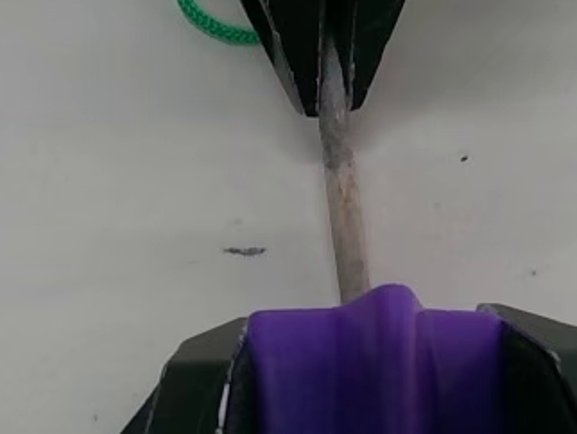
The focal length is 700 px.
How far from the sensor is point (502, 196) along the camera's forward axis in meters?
0.11

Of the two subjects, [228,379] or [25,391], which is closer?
[228,379]

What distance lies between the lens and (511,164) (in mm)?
117

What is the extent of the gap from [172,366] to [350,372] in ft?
0.07

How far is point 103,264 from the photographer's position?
0.351 ft

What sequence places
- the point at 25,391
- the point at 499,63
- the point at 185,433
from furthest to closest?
the point at 499,63
the point at 25,391
the point at 185,433

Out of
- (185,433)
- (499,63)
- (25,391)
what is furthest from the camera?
(499,63)

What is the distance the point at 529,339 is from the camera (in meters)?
0.08

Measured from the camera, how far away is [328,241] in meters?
0.11

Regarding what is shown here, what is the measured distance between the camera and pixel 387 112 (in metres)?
0.12

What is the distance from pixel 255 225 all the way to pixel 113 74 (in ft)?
0.12

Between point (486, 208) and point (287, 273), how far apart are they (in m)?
0.03

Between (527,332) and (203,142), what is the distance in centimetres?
6.0

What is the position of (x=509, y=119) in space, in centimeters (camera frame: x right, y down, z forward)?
(3.8, -1.6, 12.0)

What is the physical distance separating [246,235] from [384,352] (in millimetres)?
36

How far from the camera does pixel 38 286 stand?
0.345 ft

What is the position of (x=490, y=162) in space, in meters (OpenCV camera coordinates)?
(0.033, -0.009, 0.117)

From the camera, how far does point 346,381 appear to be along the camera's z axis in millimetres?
82

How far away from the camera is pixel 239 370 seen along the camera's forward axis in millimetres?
78

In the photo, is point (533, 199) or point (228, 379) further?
point (533, 199)

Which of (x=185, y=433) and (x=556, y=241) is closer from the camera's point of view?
(x=185, y=433)

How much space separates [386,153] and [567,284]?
3.6cm

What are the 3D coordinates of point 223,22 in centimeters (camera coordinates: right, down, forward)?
(-1.1, -3.3, 12.5)
